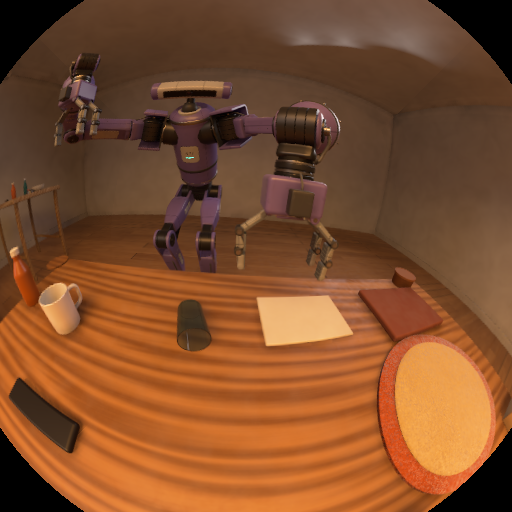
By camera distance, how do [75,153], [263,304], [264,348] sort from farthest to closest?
[75,153]
[263,304]
[264,348]

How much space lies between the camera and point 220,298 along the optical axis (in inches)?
18.66

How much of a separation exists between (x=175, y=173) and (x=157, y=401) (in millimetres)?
3101

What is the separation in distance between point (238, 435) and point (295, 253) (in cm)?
184.7

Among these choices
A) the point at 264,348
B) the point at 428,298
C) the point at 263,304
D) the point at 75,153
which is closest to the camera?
the point at 264,348

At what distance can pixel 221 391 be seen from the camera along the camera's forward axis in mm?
248

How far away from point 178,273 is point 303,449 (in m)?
0.56

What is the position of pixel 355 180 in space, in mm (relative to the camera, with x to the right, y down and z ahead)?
(1801, -1367, 2838)

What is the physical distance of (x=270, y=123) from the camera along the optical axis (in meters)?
0.52

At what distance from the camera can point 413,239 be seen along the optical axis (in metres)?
2.26

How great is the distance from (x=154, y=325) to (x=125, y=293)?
0.536 ft

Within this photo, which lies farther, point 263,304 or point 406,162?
point 406,162

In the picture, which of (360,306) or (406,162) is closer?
(360,306)

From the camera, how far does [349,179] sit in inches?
111.40

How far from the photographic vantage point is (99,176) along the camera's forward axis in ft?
7.90

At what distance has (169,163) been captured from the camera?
253.1 centimetres

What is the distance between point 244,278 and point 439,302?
6.997ft

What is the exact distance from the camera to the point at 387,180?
110.37 inches

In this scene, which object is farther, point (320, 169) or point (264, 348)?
point (320, 169)

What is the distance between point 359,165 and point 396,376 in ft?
11.41

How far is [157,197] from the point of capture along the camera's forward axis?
2757 mm

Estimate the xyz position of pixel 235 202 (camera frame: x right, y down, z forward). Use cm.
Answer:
(-33.3, -86.9, 292.1)

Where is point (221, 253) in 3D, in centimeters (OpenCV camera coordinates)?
(-33.1, -2.4, 176.3)
